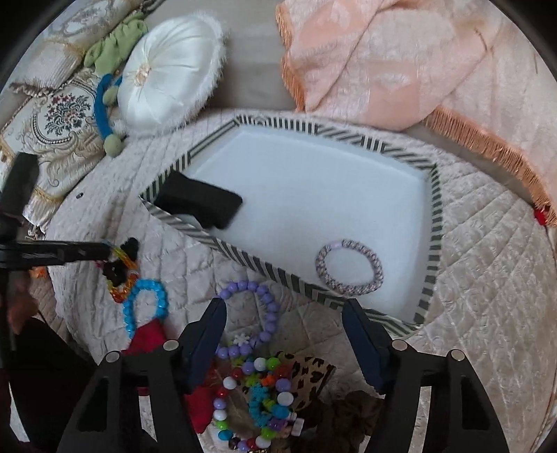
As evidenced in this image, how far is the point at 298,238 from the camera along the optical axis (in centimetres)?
21.1

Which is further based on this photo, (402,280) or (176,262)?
(176,262)

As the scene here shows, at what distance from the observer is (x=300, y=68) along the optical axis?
0.314 metres

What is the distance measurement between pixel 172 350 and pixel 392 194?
0.267 metres

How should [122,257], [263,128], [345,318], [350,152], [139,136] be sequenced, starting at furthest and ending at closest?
[139,136], [263,128], [350,152], [122,257], [345,318]

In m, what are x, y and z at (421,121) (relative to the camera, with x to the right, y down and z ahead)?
(0.259, -0.230, 0.280)

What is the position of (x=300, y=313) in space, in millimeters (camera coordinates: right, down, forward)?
(17, 55, 173)

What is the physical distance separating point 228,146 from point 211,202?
0.164 meters

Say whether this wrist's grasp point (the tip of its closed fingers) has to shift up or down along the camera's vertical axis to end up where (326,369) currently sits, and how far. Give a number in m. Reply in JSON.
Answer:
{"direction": "down", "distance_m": 0.040}

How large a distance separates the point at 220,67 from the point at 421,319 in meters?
0.555

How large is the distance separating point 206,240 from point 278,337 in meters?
0.114

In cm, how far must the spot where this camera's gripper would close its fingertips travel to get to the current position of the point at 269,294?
5.1

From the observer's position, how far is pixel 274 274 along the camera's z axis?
0.174 m

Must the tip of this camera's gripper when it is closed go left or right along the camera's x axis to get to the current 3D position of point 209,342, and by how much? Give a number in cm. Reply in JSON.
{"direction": "left", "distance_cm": 3.2}

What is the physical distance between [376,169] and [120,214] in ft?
1.286

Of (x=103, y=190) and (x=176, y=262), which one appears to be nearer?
(x=176, y=262)

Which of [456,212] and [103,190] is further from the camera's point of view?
[103,190]

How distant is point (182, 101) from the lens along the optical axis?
36.1cm

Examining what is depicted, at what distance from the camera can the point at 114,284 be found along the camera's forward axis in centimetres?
18.4

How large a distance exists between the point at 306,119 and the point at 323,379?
1.431 feet

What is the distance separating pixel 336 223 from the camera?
21.7 centimetres

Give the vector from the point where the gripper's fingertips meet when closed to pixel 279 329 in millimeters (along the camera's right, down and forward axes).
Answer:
(-2, 30, 37)

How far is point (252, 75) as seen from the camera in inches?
15.86

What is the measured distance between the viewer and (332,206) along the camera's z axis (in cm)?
23.0

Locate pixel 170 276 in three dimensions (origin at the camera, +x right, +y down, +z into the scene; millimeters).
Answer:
(-115, 30, 202)

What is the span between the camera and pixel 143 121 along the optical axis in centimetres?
38.7

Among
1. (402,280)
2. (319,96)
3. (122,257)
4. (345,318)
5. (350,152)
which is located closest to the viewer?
(345,318)
